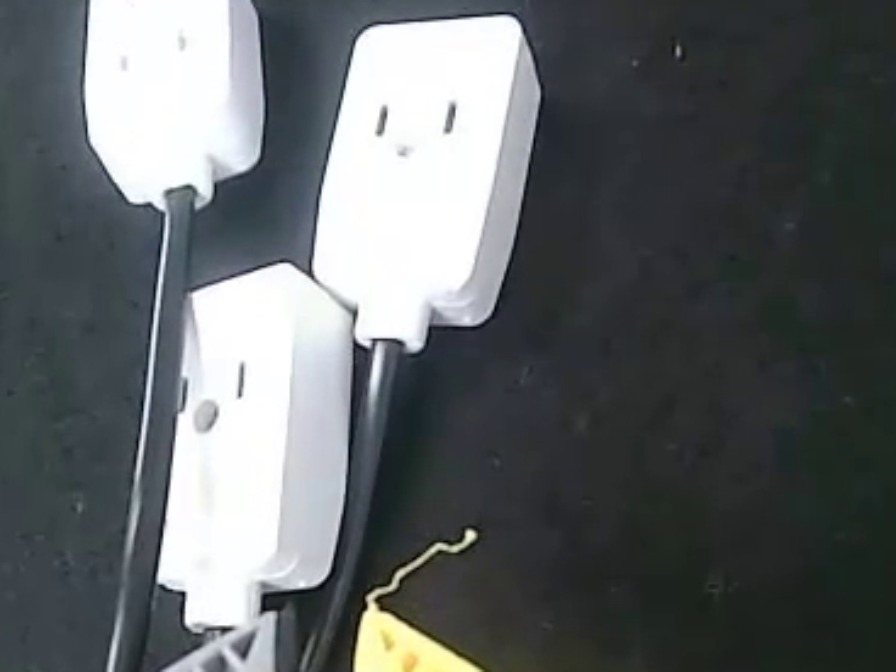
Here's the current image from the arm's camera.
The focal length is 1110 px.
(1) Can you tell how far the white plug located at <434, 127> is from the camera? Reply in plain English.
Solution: The photo places the white plug located at <434, 127> at a depth of 177 millimetres.
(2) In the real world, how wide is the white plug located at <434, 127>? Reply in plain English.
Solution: The white plug located at <434, 127> measures 32 millimetres across.
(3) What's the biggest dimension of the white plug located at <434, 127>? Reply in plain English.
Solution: Judging from the image, the white plug located at <434, 127> is about 54 millimetres long.
